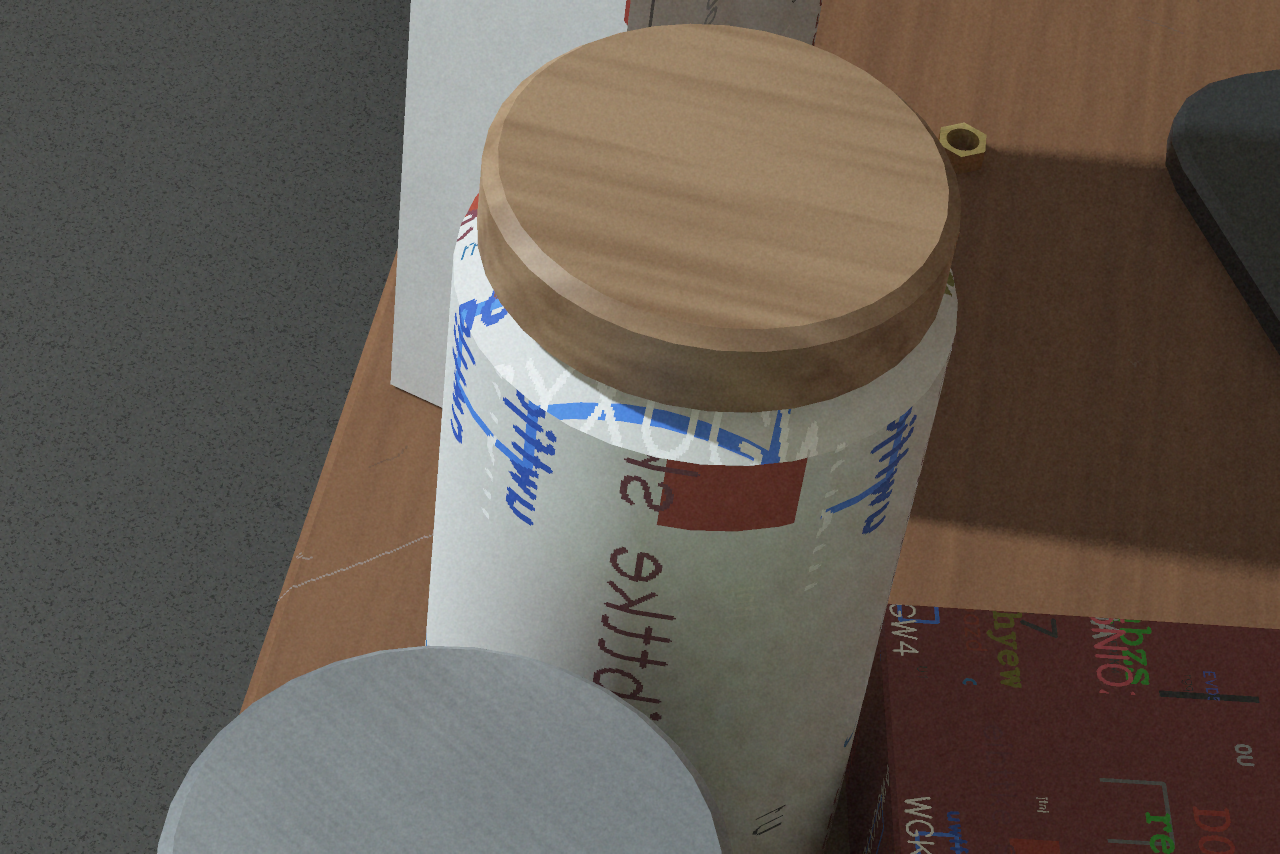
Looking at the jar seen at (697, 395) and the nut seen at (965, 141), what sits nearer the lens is the jar.
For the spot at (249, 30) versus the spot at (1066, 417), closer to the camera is the spot at (1066, 417).
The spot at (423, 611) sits 509 mm from the camera.
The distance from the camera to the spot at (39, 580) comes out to 1294 mm.
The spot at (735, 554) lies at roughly 385 mm from the camera.
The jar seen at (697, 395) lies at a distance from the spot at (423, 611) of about 154 mm.
